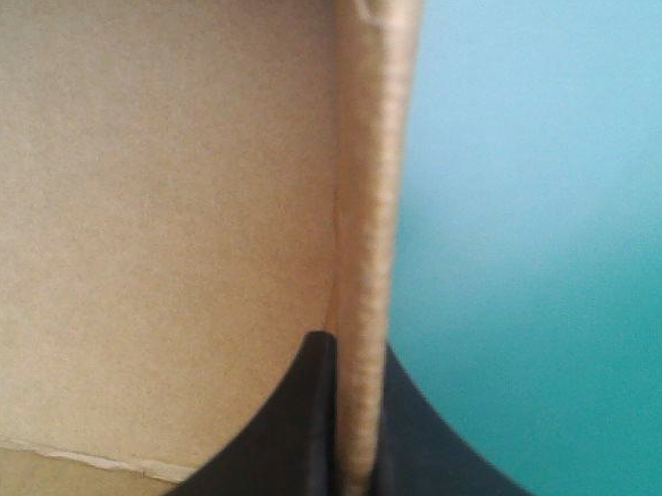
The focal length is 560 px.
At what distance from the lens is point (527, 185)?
0.21 m

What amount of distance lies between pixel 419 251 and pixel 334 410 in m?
0.13

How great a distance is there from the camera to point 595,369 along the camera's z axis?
0.754 feet

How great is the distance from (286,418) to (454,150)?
0.15 m

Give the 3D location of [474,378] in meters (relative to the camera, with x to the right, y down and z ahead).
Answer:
(0.058, 0.053, 0.229)

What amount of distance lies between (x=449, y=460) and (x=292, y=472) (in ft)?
0.07

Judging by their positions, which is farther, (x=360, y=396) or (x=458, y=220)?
(x=458, y=220)

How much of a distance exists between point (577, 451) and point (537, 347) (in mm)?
50

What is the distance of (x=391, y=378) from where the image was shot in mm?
98

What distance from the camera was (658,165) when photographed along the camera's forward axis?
0.21 meters

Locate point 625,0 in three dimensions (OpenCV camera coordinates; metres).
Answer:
(0.104, -0.088, 0.196)

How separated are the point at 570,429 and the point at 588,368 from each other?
0.090ft

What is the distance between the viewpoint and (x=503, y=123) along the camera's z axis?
205 millimetres

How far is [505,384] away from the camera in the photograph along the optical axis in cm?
23.0

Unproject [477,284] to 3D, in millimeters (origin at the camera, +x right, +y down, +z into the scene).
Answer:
(57, 14, 220)

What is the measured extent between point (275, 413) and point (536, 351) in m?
0.17

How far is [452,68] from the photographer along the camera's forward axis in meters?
0.20

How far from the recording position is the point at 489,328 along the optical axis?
0.22m

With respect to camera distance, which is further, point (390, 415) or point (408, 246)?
point (408, 246)

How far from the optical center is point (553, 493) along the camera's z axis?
0.24 meters

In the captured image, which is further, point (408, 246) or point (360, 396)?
point (408, 246)
